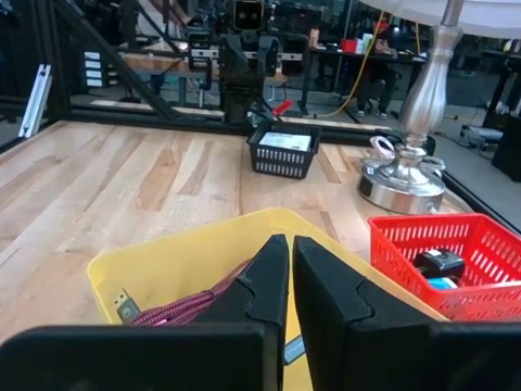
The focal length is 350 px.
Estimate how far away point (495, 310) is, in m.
0.31
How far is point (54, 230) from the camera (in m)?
0.39
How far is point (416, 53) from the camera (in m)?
3.82
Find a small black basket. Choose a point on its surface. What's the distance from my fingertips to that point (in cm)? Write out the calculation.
Where the fingertips would meet: pixel (297, 254), depth: about 10.9 cm
Small black basket: pixel (284, 154), depth: about 55.9 cm
Ahead = object depth - fingertip depth = 55.9 - 10.9 = 45.0 cm
Right of the fingertips: about 2.3 cm
Down from the fingertips: about -8.0 cm
Distance = sqrt(ahead^2 + right^2 + down^2) = sqrt(45.0^2 + 2.3^2 + (-8.0)^2) = 45.8 cm
